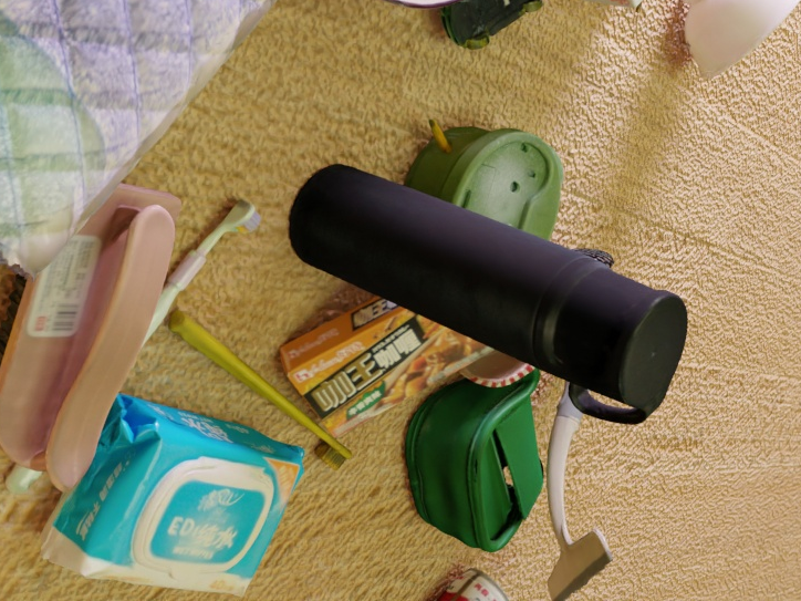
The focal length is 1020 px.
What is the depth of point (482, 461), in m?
0.752
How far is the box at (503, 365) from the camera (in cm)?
78.2
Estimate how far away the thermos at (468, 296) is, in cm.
56.7
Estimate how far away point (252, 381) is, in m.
0.619
